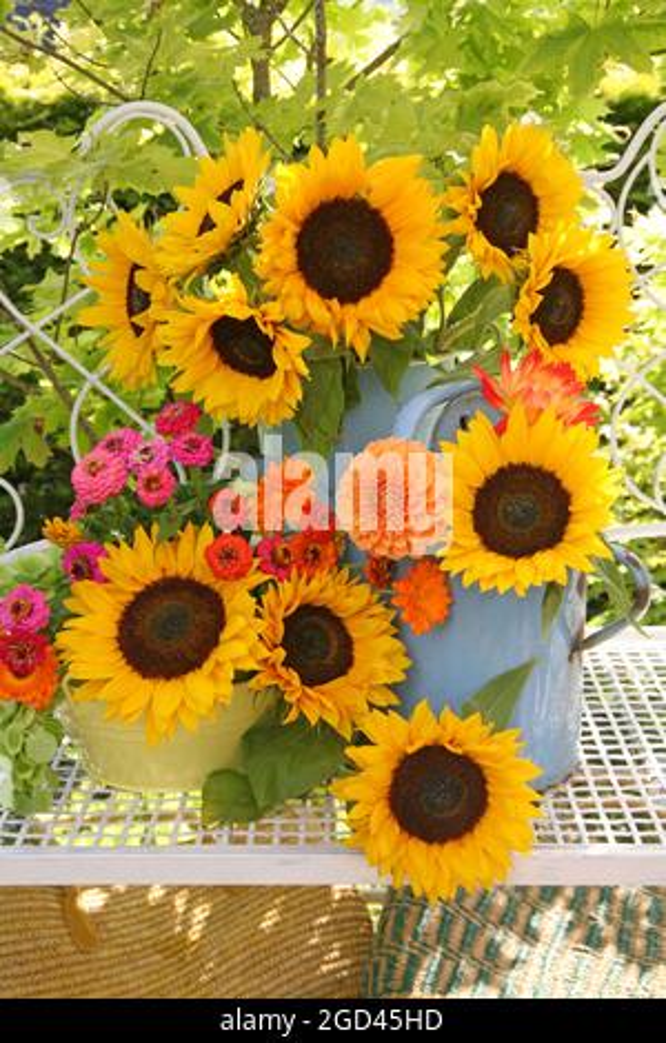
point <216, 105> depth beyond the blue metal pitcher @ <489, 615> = 0.47 metres
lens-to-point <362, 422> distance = 1.60 metres
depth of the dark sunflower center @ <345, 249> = 1.47 metres
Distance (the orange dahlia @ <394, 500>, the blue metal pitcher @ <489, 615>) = 0.12 metres
